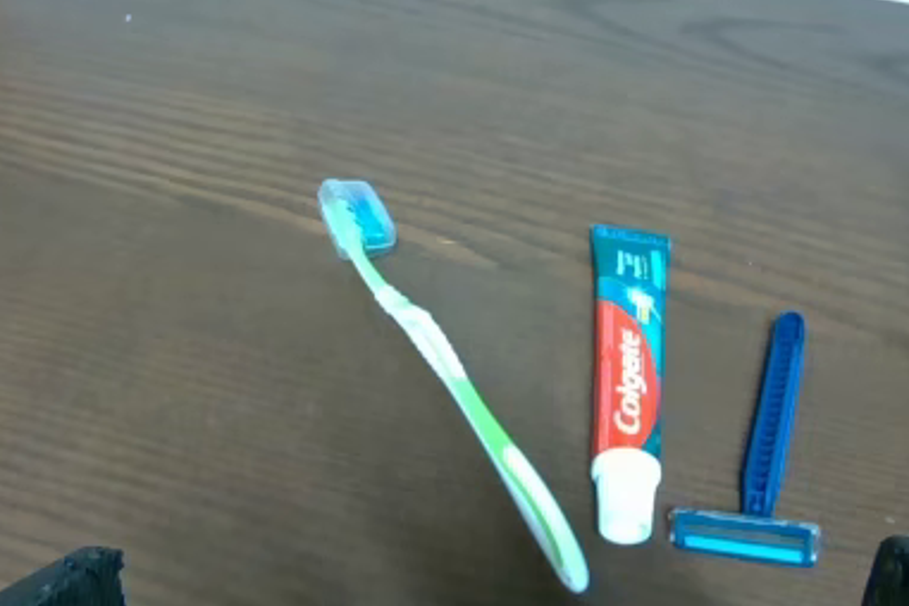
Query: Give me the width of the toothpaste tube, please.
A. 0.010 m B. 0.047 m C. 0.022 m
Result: C
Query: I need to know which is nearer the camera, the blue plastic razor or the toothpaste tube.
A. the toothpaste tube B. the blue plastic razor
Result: B
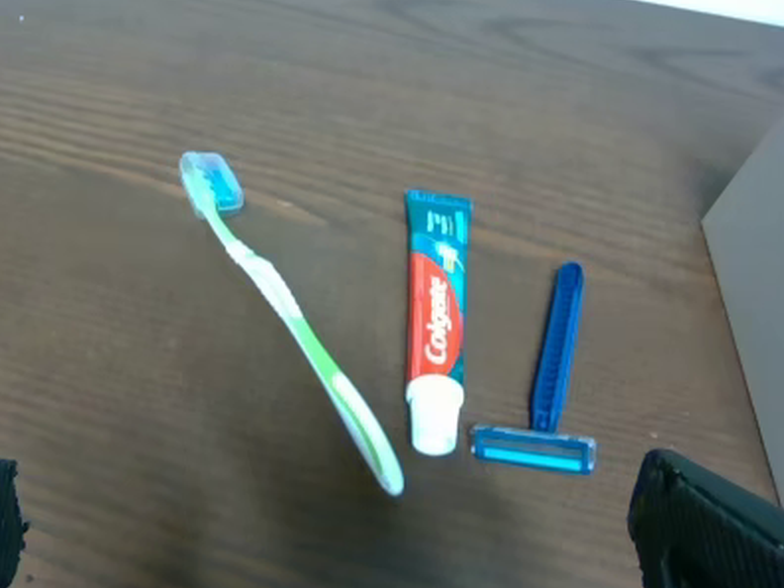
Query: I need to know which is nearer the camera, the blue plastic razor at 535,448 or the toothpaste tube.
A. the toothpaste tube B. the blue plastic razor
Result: B
